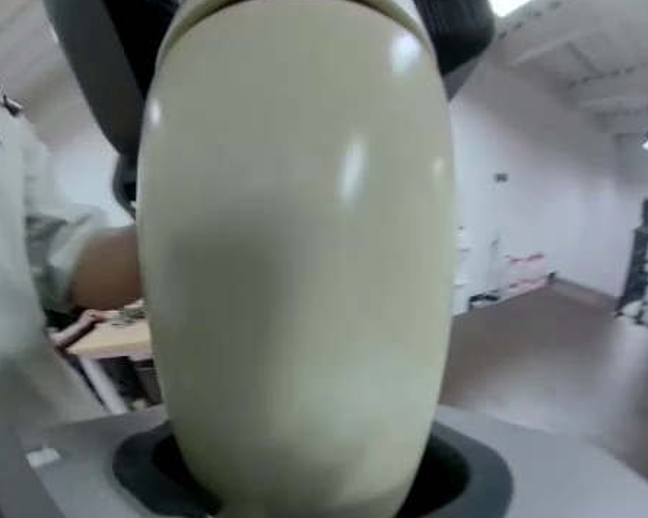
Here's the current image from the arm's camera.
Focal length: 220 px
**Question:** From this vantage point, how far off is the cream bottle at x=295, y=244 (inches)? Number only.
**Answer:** 1.6

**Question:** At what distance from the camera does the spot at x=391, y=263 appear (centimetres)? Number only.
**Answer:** 4.1

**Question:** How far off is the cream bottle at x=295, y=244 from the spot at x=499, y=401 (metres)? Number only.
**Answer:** 0.494

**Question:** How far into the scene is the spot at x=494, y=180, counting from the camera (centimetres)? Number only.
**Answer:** 195.0

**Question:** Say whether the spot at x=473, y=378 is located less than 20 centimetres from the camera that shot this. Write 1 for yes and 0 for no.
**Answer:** 0

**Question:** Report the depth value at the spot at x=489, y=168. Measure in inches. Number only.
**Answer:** 75.5

